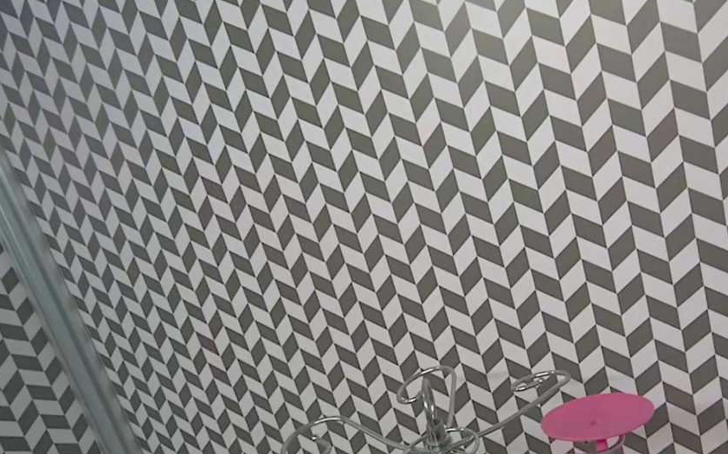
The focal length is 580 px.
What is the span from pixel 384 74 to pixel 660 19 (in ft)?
0.74

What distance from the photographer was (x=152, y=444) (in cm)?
84.4

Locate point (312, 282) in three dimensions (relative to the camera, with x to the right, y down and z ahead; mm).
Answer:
(-49, 56, 628)

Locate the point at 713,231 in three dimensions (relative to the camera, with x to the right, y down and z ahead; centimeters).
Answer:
(26.6, 0.2, 40.6)

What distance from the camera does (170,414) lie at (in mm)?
808

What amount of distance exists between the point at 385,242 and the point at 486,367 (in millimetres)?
149

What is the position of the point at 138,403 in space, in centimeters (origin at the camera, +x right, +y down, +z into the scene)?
(-29.7, 22.6, 83.5)

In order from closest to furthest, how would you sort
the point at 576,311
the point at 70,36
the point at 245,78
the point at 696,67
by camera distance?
the point at 696,67
the point at 576,311
the point at 245,78
the point at 70,36

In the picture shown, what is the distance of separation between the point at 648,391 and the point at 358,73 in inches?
14.39

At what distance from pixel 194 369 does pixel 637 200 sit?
56.6cm

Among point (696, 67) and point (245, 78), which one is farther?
point (245, 78)

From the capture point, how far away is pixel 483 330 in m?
0.54

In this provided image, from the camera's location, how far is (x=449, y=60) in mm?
485

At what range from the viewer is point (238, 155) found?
2.071 ft

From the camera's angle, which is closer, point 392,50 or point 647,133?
point 647,133

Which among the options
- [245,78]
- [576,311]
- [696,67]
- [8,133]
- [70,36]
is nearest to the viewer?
[696,67]

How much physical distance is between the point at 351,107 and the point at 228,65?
0.14 metres

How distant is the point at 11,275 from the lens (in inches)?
33.17

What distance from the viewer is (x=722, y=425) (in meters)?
0.44

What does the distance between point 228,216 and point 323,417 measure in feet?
0.77

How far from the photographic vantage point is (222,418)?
0.76 metres

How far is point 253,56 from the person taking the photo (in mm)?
587

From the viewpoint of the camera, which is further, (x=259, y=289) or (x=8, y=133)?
(x=8, y=133)
